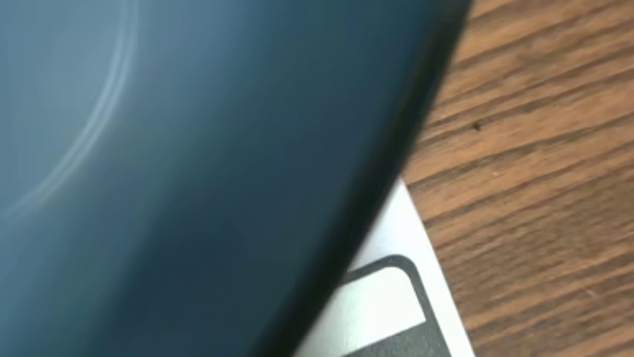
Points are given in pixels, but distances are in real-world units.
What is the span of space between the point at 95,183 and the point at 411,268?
0.066 meters

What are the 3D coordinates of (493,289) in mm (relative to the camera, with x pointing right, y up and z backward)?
(43, -27, -135)

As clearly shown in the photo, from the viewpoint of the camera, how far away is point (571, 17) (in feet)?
0.482

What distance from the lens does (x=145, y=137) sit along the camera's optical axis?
101 mm

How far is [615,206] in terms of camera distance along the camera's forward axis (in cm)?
14.2

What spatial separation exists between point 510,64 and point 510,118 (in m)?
0.014

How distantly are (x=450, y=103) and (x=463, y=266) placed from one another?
0.041 meters

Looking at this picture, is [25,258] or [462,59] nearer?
[25,258]

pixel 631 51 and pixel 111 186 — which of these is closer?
pixel 111 186

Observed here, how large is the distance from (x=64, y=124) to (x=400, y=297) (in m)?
0.076

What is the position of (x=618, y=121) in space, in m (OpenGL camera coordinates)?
(0.075, 0.014, -0.145)

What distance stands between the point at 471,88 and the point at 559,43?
0.085ft

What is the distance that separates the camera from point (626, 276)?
0.139 meters

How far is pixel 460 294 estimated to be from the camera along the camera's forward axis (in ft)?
0.439

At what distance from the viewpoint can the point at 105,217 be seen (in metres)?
0.098

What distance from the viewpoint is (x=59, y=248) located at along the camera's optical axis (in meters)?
0.096

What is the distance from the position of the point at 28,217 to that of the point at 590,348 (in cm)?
13.3

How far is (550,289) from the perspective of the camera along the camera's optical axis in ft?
0.448

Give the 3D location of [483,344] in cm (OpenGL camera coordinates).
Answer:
(4.0, -4.1, -13.3)

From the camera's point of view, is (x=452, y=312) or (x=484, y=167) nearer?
(x=452, y=312)

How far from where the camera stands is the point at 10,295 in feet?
0.308
